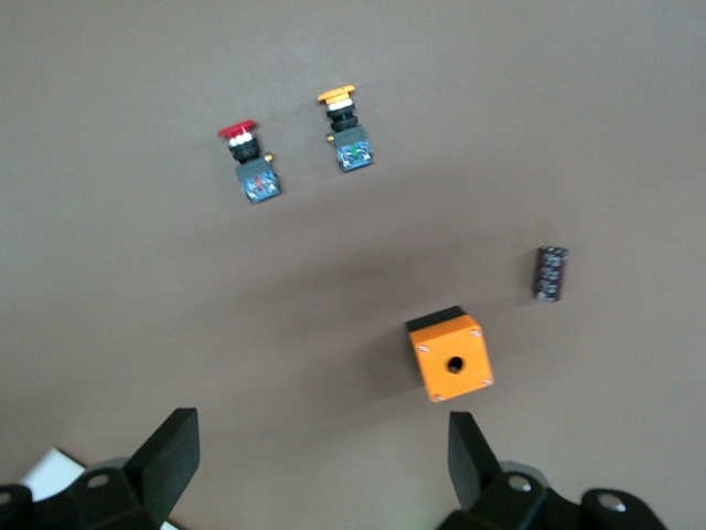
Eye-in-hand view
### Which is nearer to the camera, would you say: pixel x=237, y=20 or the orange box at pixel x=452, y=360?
Pixel x=237, y=20

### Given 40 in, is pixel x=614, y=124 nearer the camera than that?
Yes

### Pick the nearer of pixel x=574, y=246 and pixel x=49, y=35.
Pixel x=49, y=35

